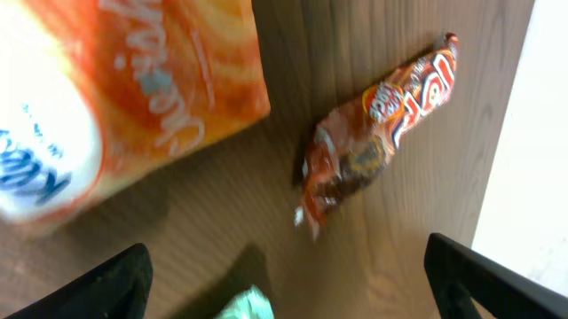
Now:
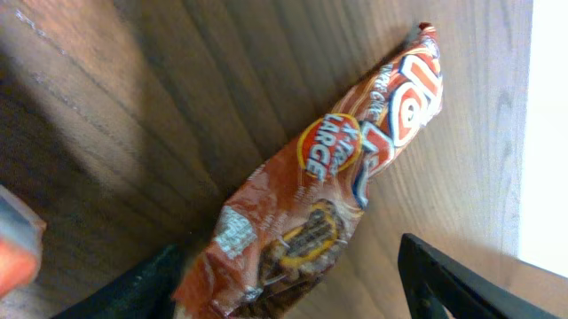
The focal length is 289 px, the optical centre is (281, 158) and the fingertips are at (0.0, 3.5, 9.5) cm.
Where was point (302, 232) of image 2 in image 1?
[364, 151]
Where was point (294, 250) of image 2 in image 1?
[358, 160]
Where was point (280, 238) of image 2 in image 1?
[352, 151]
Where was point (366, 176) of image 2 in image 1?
[401, 130]
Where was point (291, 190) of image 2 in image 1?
[357, 126]
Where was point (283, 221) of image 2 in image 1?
[352, 143]
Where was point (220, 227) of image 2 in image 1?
[317, 135]
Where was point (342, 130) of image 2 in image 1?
[392, 94]
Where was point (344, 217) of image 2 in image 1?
[386, 151]
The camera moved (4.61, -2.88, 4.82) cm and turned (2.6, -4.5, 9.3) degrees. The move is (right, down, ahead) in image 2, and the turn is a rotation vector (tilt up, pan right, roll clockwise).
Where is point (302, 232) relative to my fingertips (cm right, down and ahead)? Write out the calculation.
Match in image 1: (364, 151)
Lens distortion: small
Corrected for the turn = (364, 151) rotated by (-2.6, 4.5, -9.3) degrees = (388, 149)
Disparity in x = 388 − 302 = 86 px
Pixels from centre = 388 − 281 = 107 px
Depth = (focal length × move right − pixels from centre × move ahead) / disparity = (289 × 4.61 − 107 × 4.82) / 86 = (1332.29 − 515.74) / 86 = 816.55 / 86 = 9.5 cm
Right of the camera = (x − centre x) × depth / focal length = (302 − 281) × 9.5 / 289 = 0.7 cm
Down from the camera = (y − centre y) × depth / focal length = (232 − 158) × 9.5 / 289 = 2.4 cm
From the fingertips = (right, down, depth) − fingertips = (0.7, 2.4, 9.5) − (0.0, 3.5, 9.5) = (0.7, -1.1, 0.0) cm
Between the fingers? yes
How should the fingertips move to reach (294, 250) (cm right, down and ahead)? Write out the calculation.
Match in image 1: (358, 160)
Lens distortion: small
Corrected for the turn = (358, 160) rotated by (-2.6, 4.5, -9.3) degrees = (383, 159)
Disparity in y = 159 − 250 = -91 px
Pixels from centre = 159 − 158 = 1 px
Depth = (focal length × move down − pixels from centre × move ahead) / disparity = (289 × (-2.88) − 1 × 4.82) / (-91) = (-832.32 − 4.82) / (-91) = -837.14 / (-91) = 9.2 cm
Right of the camera = (x − centre x) × depth / focal length = (294 − 281) × 9.2 / 289 = 0.4 cm
Down from the camera = (y − centre y) × depth / focal length = (250 − 158) × 9.2 / 289 = 2.9 cm
From the fingertips = (right, down, depth) − fingertips = (0.4, 2.9, 9.2) − (0.0, 3.5, 9.5) = (0.4, -0.6, -0.3) cm
Between the fingers? yes
